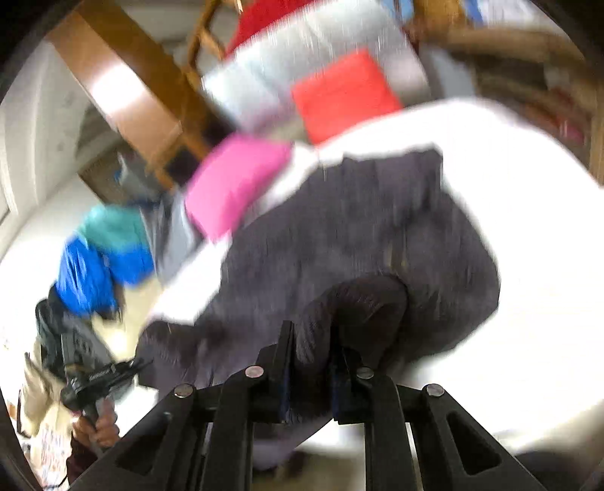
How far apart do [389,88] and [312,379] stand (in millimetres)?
995

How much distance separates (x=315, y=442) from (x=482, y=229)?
35.0 cm

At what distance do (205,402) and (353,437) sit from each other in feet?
0.703

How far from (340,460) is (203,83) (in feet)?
4.582

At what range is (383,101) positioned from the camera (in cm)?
66.1

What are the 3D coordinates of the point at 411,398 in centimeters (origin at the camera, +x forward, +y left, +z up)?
(6.4, -3.6, -4.6)

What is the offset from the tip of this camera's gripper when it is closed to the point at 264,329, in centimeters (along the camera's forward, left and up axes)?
(10.8, 4.5, -3.2)

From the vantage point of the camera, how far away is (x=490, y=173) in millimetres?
292

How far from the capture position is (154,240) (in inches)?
32.04

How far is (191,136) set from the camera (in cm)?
91.1

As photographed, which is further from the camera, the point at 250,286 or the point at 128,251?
the point at 128,251

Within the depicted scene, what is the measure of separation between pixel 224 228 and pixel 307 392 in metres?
0.644

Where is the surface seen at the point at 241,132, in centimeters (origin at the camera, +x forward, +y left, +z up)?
(103.3, 33.5, 68.9)

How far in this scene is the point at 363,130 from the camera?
715mm

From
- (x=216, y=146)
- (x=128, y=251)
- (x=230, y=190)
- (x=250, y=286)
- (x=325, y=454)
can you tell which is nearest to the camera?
(x=325, y=454)

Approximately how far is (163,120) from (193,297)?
0.876m

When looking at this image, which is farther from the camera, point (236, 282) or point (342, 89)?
point (342, 89)

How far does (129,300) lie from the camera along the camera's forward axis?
0.697m

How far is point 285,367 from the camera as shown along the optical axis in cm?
8.2

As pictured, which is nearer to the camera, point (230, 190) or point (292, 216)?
point (292, 216)

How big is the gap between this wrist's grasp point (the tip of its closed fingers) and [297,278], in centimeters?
12.1

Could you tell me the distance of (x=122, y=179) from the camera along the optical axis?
319.2cm

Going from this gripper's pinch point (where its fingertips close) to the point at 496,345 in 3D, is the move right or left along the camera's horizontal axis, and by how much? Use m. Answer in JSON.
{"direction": "right", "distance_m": 0.205}

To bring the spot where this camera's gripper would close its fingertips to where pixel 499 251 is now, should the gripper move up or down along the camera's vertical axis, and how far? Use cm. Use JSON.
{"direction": "up", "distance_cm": 5.4}

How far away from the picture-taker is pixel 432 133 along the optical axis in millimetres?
479

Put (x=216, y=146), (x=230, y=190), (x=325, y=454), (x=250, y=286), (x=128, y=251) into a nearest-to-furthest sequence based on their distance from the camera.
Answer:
(x=325, y=454) < (x=250, y=286) < (x=230, y=190) < (x=128, y=251) < (x=216, y=146)

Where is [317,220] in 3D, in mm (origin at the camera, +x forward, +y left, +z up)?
(269, -13, 52)
